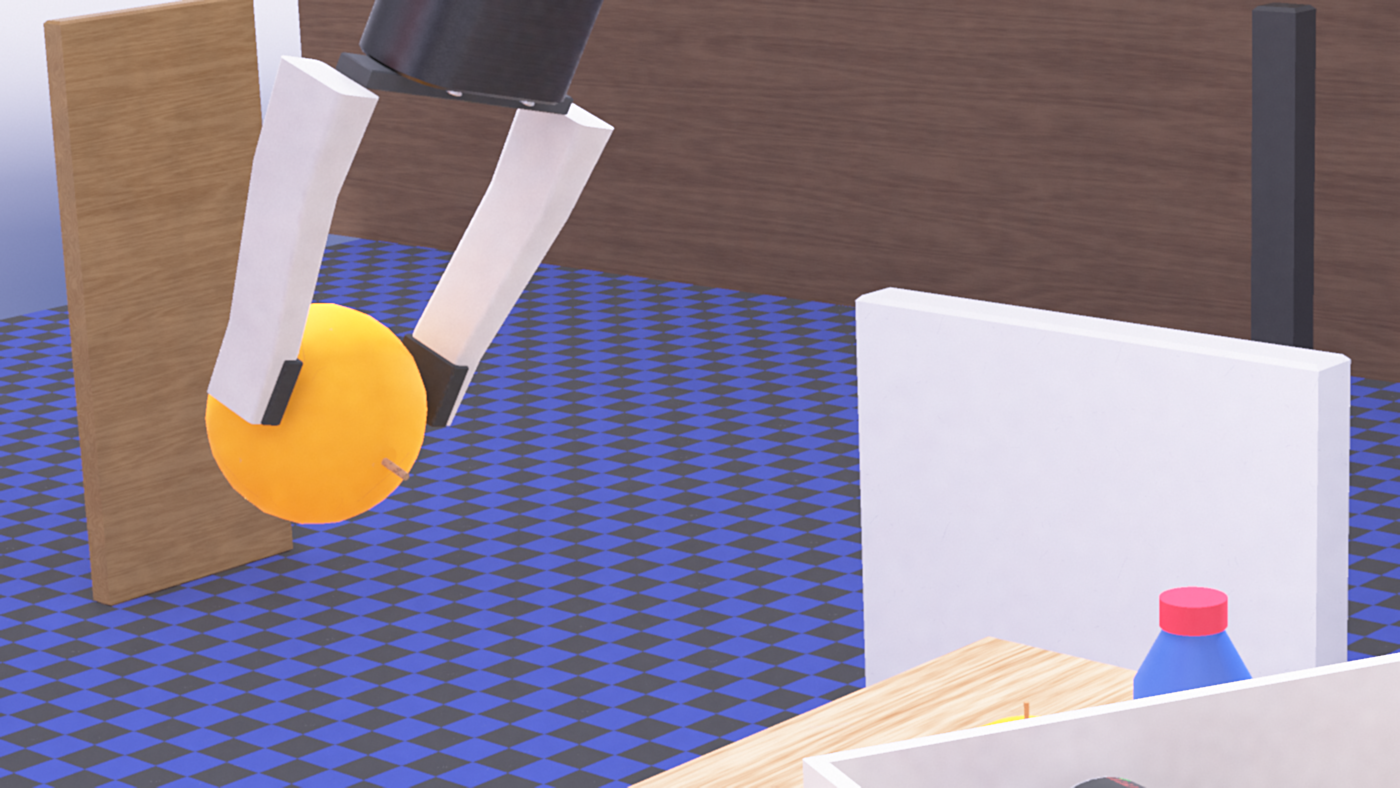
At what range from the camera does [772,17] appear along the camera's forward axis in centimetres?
583.3

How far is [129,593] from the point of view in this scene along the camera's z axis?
4.26 m

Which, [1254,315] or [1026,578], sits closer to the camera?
[1026,578]

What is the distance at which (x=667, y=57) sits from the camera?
236.91 inches

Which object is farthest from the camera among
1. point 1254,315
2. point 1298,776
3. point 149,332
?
point 149,332

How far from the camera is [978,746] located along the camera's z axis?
4.170ft

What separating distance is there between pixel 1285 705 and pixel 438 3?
1.842ft

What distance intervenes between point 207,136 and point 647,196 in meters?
1.95

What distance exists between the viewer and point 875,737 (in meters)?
1.62

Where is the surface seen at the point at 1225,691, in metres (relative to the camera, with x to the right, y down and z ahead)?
(0.215, 0.122, 1.309)

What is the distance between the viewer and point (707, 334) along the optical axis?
5.68 meters

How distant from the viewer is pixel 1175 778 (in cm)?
130.9

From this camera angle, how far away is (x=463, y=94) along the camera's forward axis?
96.2cm

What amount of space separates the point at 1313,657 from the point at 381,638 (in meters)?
1.89

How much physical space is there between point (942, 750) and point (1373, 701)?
0.20 metres

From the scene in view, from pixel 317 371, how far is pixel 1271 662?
1.58 meters

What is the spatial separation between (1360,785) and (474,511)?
3.34 m

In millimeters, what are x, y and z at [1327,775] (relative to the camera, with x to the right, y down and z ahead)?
(262, 159, 1337)

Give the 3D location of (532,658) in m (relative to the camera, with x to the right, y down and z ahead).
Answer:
(-0.208, 0.329, 3.976)

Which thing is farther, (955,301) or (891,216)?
(891,216)

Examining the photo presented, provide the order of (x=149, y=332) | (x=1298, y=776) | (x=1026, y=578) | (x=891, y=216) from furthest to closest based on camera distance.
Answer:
(x=891, y=216) > (x=149, y=332) > (x=1026, y=578) > (x=1298, y=776)

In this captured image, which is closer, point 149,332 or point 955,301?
point 955,301

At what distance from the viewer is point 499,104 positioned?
38.44 inches
